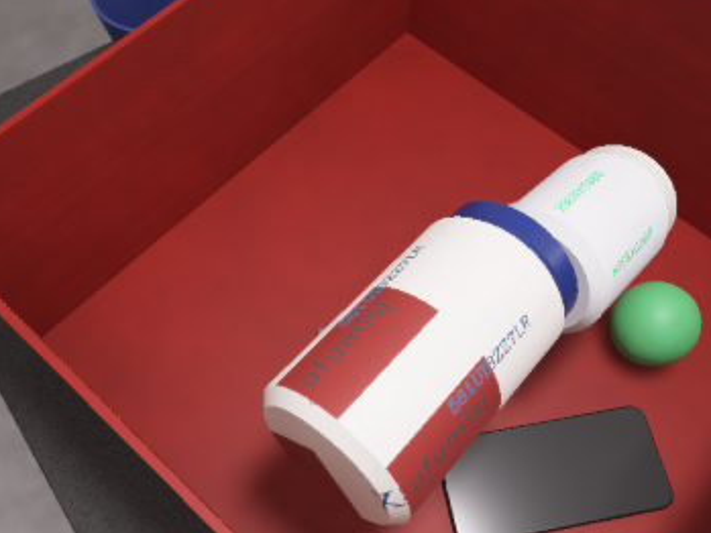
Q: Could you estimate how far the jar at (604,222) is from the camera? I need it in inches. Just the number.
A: 13.8
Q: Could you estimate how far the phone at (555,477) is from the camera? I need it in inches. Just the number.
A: 17.3
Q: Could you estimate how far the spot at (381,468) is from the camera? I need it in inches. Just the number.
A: 10.3
